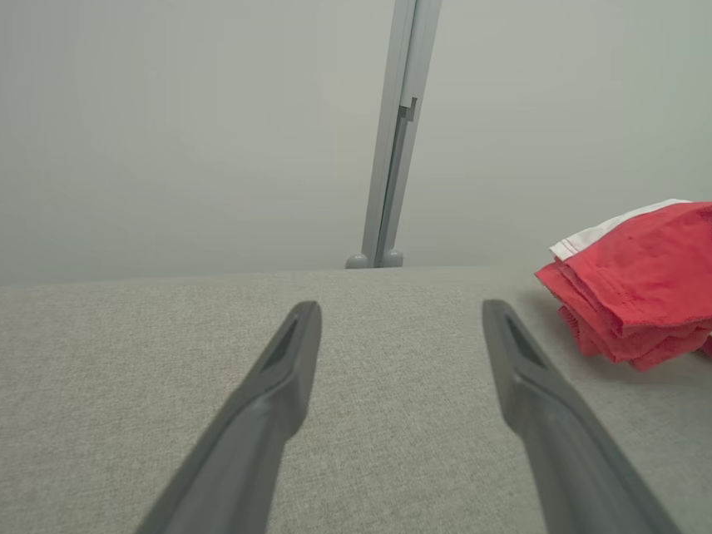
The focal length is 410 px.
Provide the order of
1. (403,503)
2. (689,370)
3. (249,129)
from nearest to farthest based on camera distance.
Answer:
(403,503)
(689,370)
(249,129)

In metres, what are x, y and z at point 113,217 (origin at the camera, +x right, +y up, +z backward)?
(-0.320, 0.065, -0.583)

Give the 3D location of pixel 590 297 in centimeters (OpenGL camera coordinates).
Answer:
(17.3, -2.2, -28.0)

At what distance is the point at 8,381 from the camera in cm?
23.3

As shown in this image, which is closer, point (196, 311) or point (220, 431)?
point (220, 431)

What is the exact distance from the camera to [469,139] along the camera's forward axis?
27.17 inches

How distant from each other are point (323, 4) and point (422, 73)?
169 millimetres

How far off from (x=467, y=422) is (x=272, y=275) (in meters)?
0.229

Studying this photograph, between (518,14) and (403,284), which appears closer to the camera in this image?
(403,284)

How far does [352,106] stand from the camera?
60.7 centimetres

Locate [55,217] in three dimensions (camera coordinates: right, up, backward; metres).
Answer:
(-0.382, 0.063, -0.563)

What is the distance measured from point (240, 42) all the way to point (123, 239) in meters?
0.306

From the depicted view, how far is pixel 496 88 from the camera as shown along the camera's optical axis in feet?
2.161

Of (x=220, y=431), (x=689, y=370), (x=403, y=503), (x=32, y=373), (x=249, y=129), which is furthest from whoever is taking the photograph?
(x=249, y=129)

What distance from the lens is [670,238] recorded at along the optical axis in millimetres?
263

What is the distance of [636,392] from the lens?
26.5 centimetres

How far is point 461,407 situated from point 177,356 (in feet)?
0.574

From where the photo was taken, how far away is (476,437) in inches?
8.53

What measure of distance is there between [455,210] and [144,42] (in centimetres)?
51.7

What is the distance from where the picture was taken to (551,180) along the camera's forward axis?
2.538ft

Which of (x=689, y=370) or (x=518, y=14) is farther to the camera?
(x=518, y=14)

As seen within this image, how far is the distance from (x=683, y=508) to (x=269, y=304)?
0.973 feet

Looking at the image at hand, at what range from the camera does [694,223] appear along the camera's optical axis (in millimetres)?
260
